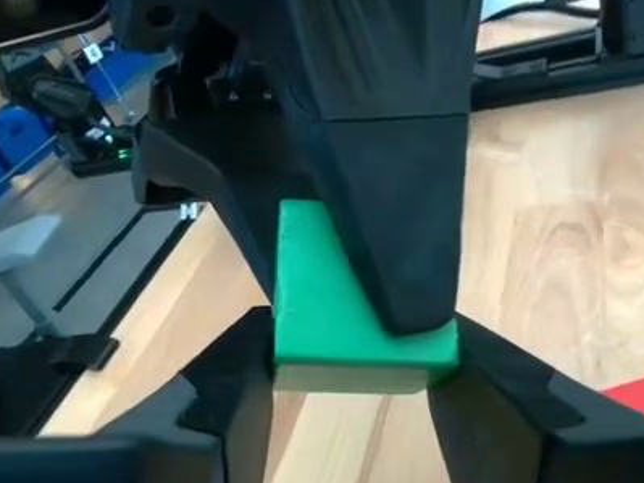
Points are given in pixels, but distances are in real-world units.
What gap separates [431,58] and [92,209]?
2.979 metres

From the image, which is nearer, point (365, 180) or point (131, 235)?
point (365, 180)

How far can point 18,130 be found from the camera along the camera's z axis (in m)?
3.179

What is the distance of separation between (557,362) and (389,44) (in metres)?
0.205

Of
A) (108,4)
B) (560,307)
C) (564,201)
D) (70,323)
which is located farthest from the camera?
(70,323)

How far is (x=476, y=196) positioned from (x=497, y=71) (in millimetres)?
135

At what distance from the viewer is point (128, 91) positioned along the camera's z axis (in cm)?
347.7

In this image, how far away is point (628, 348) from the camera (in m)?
0.238

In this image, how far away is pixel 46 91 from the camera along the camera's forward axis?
1.929 feet

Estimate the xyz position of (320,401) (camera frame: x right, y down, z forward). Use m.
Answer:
(-0.001, 0.084, 0.276)

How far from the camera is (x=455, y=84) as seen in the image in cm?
9.1

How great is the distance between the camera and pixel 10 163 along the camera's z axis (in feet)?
10.269

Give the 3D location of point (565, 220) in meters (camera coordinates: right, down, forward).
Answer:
(0.142, -0.012, 0.311)

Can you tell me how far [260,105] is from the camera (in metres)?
0.146

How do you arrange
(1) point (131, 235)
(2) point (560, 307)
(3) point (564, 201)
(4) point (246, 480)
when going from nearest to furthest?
(4) point (246, 480) < (2) point (560, 307) < (3) point (564, 201) < (1) point (131, 235)

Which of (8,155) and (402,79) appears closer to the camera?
(402,79)

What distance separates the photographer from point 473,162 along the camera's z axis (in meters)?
0.389

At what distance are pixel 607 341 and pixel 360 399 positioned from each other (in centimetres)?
11.9

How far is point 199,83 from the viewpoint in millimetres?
143

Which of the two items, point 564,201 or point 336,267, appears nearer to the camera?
point 336,267

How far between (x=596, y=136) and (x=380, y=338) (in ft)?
1.114

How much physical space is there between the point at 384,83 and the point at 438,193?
0.020 metres

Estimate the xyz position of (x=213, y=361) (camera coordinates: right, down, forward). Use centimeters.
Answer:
(-1.6, 1.8, 7.8)
